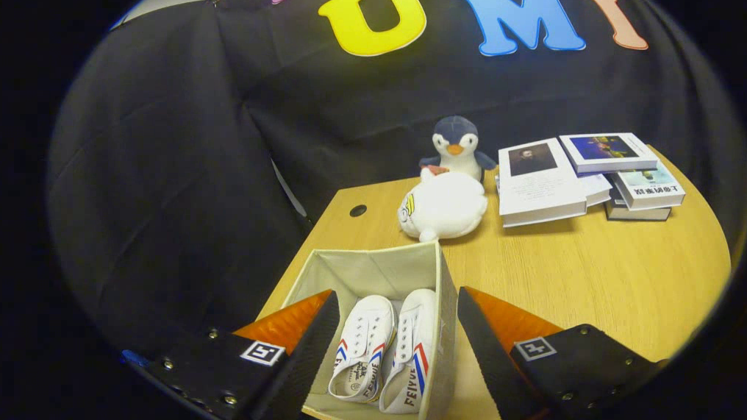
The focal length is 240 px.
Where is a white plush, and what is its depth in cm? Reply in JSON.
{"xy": [443, 207], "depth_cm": 45.8}
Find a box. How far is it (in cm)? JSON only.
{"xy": [368, 271], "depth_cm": 33.8}
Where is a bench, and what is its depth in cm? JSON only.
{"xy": [581, 279], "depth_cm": 29.2}
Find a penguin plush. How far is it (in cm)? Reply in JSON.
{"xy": [456, 144], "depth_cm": 50.4}
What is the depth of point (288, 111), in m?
0.82
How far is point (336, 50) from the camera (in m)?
0.63
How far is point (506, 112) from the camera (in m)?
0.66
